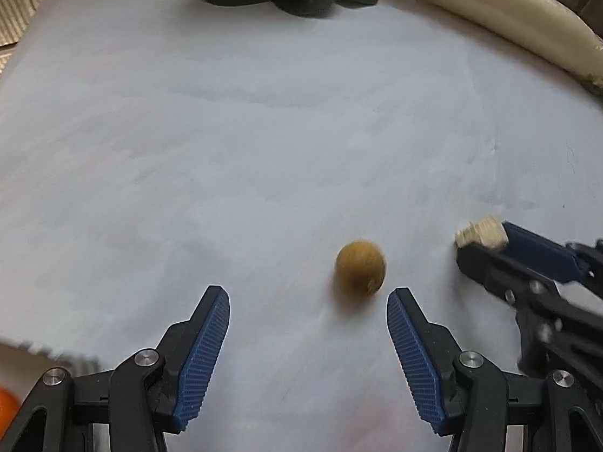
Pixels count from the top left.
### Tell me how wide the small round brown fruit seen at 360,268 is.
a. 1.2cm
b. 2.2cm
b. 2.2cm

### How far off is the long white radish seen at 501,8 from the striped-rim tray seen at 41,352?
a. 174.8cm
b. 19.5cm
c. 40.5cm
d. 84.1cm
c. 40.5cm

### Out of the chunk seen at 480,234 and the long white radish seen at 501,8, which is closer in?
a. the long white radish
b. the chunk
b. the chunk

